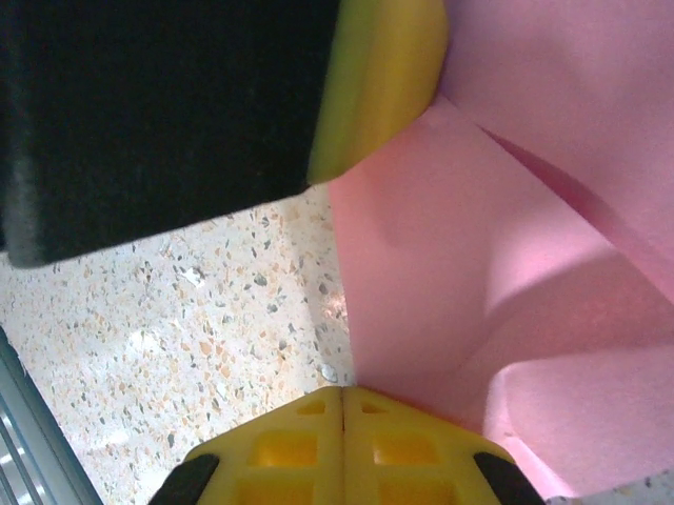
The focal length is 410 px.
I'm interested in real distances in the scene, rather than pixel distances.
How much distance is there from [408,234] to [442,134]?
0.02 metres

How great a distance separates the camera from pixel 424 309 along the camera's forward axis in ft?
0.27

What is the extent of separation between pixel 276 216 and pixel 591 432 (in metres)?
0.08

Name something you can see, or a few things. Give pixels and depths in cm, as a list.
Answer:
- creased pink paper sheet (442, 253): 7.9 cm

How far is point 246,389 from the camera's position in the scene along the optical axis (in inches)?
4.55

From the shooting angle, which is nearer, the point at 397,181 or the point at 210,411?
the point at 397,181

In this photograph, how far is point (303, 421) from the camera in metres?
0.07

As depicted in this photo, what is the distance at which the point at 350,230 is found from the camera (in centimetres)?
9.1

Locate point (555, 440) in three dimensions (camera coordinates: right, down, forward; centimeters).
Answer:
(3.7, 3.1, 7.0)

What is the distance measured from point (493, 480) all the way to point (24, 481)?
0.27m

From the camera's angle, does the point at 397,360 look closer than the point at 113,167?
No

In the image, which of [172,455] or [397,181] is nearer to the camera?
[397,181]

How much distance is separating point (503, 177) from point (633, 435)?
0.05m

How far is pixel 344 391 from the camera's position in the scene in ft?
0.29

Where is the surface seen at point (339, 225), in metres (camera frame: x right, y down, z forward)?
(0.000, -0.007, 0.093)

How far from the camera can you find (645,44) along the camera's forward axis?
2.38 inches

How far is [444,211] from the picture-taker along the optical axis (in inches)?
3.08

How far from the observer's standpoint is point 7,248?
0.150 ft
